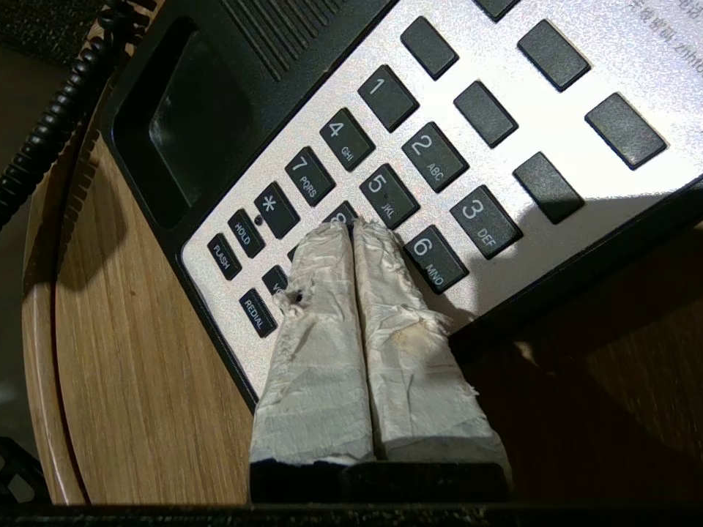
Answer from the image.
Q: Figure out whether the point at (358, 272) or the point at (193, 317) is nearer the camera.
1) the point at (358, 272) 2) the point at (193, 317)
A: 1
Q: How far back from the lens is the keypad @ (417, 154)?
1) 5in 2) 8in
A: 1
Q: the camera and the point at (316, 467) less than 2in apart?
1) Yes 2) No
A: 2
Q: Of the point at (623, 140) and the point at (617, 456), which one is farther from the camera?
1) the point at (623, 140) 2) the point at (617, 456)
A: 2
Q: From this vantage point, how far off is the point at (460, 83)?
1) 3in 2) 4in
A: 2
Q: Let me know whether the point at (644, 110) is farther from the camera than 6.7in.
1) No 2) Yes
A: 1
